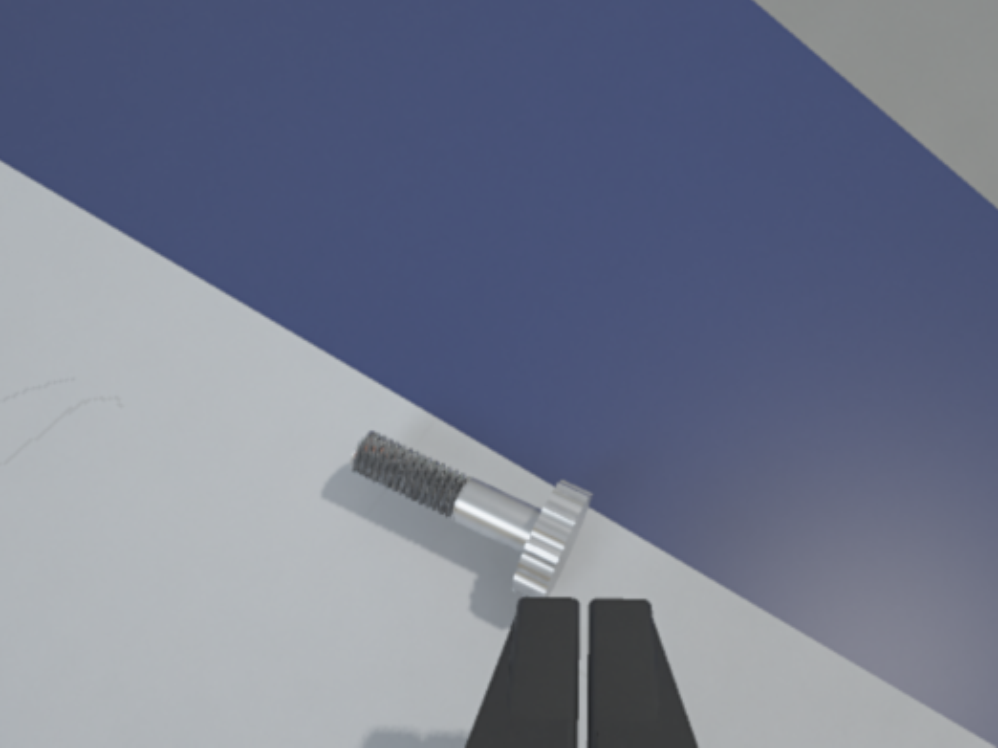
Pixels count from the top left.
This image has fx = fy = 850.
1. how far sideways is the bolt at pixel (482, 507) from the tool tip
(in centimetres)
Left 1.7cm.
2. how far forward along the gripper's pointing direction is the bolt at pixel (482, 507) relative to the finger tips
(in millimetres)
Around 34mm.
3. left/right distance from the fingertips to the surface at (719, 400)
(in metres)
Right 0.026m.
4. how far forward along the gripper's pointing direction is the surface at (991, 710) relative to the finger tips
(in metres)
Around 0.027m.
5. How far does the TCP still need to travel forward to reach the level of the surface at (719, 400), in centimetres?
Around 6.8cm.
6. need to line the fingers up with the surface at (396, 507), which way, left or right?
Left.
